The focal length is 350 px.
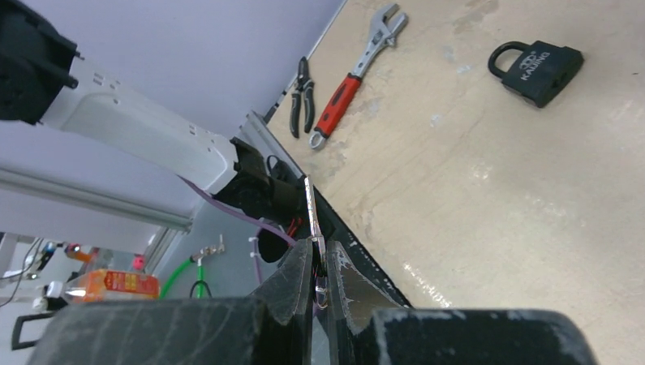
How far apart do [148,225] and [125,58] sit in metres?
0.561

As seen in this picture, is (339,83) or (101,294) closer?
(339,83)

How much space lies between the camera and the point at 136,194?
2.413 feet

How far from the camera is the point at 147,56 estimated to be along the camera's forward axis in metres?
0.618

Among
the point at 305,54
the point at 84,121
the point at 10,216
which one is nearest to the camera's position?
the point at 84,121

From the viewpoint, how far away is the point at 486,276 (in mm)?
338

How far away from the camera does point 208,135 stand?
1.421 ft

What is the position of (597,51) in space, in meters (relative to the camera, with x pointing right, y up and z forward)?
(0.261, 0.124, 0.330)

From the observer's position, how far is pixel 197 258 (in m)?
0.705

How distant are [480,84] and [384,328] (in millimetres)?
435

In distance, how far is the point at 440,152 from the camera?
417 mm

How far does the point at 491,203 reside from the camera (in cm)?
35.7

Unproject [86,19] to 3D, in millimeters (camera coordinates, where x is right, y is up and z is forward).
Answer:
(-369, 255, 553)

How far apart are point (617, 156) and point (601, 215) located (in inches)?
2.09

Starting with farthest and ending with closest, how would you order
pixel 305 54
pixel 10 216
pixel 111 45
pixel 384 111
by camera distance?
pixel 10 216
pixel 305 54
pixel 111 45
pixel 384 111

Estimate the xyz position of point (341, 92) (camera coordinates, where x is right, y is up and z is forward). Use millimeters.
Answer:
(30, 140, 556)

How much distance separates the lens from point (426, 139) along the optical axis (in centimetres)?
43.6

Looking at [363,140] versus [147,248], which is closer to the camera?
[363,140]

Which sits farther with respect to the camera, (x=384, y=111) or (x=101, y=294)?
(x=101, y=294)

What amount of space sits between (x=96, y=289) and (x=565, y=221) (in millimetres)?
798

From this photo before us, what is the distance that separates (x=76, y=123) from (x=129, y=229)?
2.513ft

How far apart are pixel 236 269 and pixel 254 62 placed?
406 millimetres

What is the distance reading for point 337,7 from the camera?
0.725m
